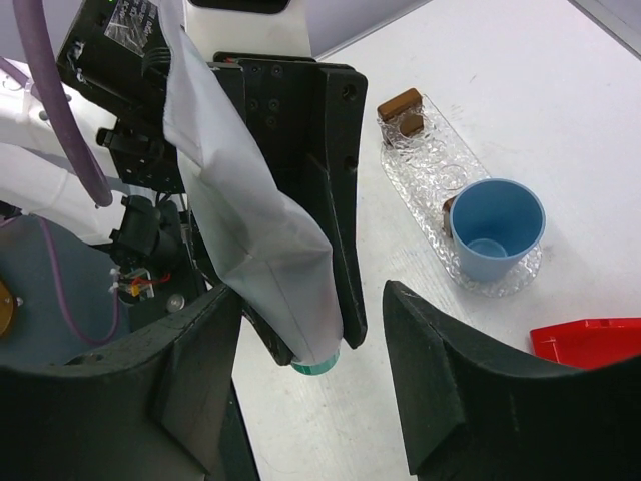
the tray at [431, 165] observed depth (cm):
57.0
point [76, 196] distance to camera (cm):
44.8
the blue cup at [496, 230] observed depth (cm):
48.0
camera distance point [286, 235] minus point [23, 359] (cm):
-53.7
